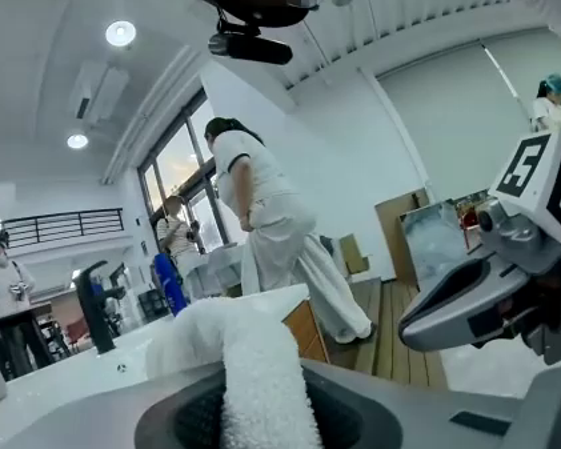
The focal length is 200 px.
The spot at (437,208) lies at roughly 1.71 m from the camera.
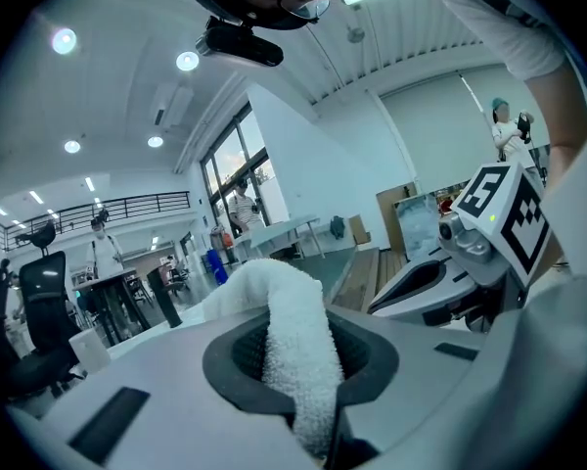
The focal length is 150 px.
The spot at (349,146) lies at roughly 2.30 m from the camera.
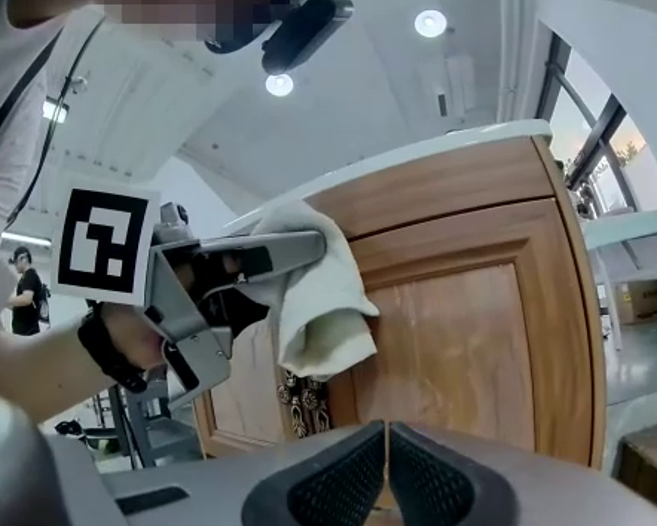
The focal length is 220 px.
The spot at (287,184) lies at roughly 8.65 m from the camera.
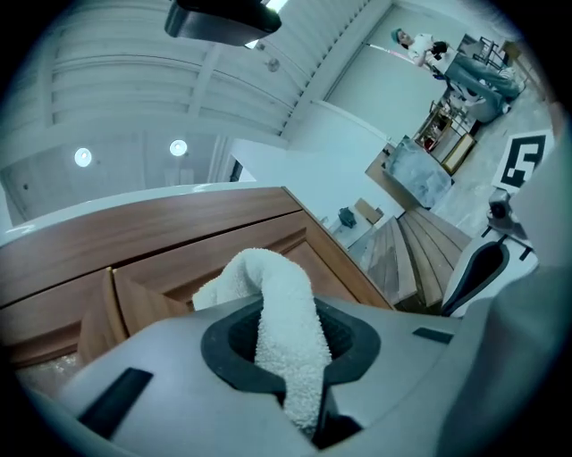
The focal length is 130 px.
The door panel @ (178,260) lies at roughly 0.10 m from the camera.
